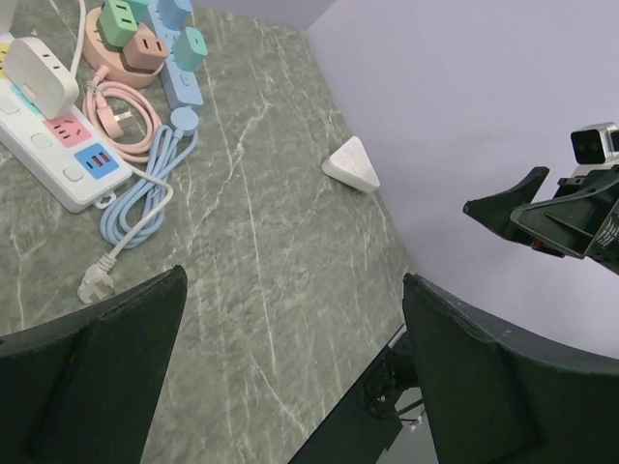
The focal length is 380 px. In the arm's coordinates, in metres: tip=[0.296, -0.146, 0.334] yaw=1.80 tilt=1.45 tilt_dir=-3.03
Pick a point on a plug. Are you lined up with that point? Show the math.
Plug: at (39, 72)
Spot straight below the gripper: (69, 376)
Error right in the image ≈ -0.121 m
Error up in the image ≈ 0.246 m
Image right, in the arm's axes = (cos(yaw), sin(yaw)) = (cos(1.80), sin(1.80)) = (-0.227, 0.974)
Image up, in the arm's axes = (-sin(yaw), cos(yaw)) = (-0.974, -0.227)
Move = error right × image right + error up × image up = -0.121 × (-0.227, 0.974) + 0.246 × (-0.974, -0.227) = (-0.212, -0.174) m
Goal = tip + move = (0.296, -0.146) + (-0.212, -0.174) = (0.084, -0.320) m
Length of the move = √((-0.212)² + (-0.174)²) = 0.274 m
Lined up (within 0.02 m)? 0.274 ≥ 0.02, so no
